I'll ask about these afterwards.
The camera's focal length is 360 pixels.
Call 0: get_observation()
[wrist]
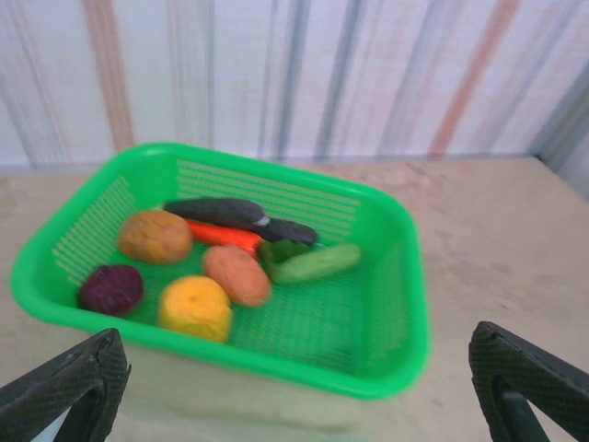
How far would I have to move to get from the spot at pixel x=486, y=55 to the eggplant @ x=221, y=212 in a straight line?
about 0.555 m
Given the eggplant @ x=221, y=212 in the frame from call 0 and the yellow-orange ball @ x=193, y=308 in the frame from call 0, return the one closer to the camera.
the yellow-orange ball
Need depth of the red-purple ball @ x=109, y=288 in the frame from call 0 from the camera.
about 0.354 m
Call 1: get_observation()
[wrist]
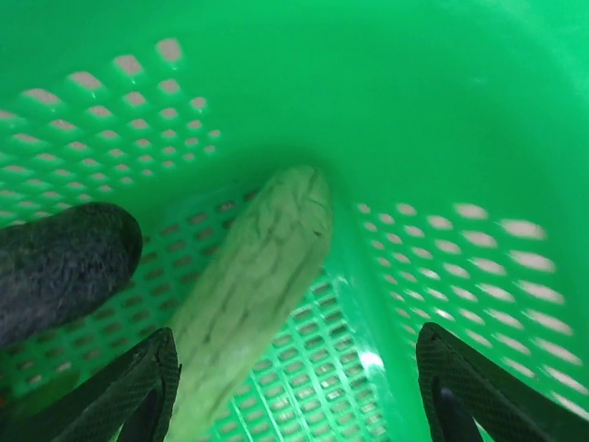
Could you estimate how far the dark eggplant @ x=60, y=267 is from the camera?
about 0.101 m
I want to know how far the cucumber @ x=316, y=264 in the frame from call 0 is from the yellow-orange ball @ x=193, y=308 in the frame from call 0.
about 0.162 m
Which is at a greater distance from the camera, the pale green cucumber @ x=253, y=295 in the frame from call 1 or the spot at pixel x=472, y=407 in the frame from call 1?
the pale green cucumber @ x=253, y=295 in the frame from call 1
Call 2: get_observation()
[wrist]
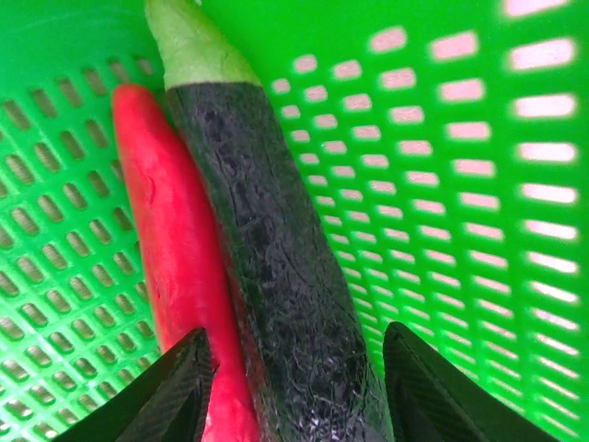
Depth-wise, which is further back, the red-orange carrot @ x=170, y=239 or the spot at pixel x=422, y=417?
the red-orange carrot @ x=170, y=239
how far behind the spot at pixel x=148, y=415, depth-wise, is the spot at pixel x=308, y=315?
about 0.027 m
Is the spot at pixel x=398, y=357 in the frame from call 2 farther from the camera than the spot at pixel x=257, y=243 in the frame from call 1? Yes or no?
no
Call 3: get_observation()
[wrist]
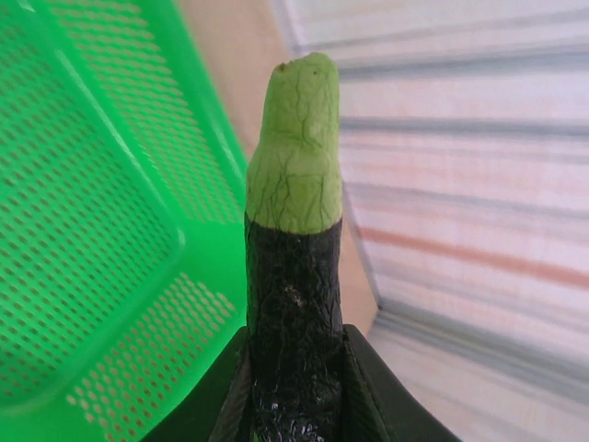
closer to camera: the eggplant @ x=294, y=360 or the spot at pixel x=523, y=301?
the eggplant @ x=294, y=360
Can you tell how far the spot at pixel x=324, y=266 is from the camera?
about 0.080 m
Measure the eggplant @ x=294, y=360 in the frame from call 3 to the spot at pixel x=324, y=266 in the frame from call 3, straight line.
about 0.022 m
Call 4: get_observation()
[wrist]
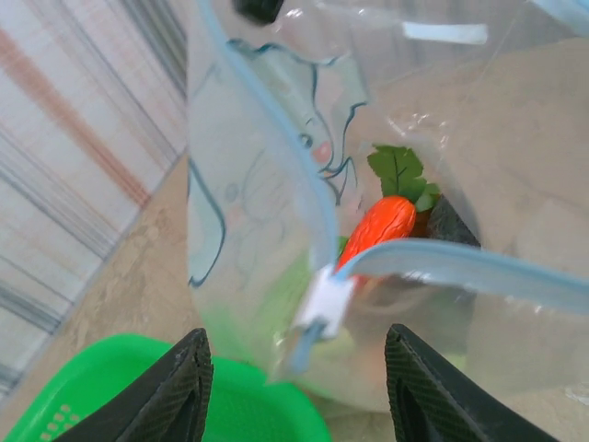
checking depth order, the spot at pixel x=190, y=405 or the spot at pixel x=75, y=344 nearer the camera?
the spot at pixel x=190, y=405
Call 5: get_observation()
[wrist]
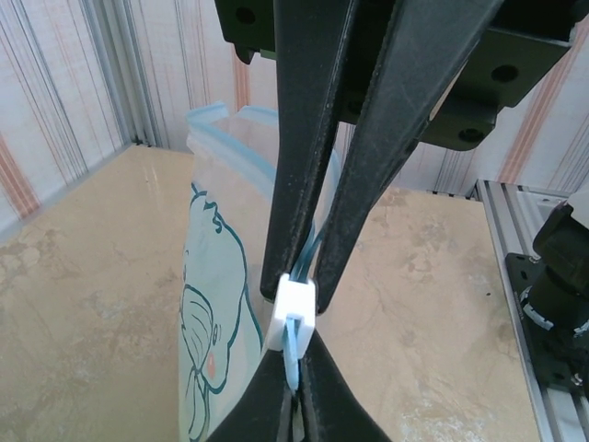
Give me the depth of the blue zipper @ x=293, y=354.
about 0.069 m
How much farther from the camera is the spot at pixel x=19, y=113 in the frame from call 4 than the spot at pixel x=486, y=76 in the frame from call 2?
0.450 m
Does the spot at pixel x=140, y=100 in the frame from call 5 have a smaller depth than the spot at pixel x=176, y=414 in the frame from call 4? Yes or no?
no
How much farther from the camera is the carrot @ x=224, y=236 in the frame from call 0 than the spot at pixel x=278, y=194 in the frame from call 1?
0.335 m
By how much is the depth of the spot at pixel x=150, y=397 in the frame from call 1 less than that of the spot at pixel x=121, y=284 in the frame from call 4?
0.443 m
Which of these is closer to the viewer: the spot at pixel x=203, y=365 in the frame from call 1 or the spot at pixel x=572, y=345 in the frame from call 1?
the spot at pixel x=572, y=345 in the frame from call 1
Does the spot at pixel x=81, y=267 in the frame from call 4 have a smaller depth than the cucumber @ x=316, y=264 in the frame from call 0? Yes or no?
no
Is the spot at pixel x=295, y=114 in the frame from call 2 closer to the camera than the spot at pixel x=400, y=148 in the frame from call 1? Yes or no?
no
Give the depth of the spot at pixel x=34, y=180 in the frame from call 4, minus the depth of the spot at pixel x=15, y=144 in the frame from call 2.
0.437 m
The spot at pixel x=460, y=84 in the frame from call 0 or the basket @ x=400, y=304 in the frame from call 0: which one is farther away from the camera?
the spot at pixel x=460, y=84 in the frame from call 0
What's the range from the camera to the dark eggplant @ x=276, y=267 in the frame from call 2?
about 0.092 m
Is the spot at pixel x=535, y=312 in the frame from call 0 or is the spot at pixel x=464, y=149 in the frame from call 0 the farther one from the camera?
the spot at pixel x=464, y=149 in the frame from call 0
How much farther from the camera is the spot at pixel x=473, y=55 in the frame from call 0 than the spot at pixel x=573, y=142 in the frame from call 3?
0.242 m
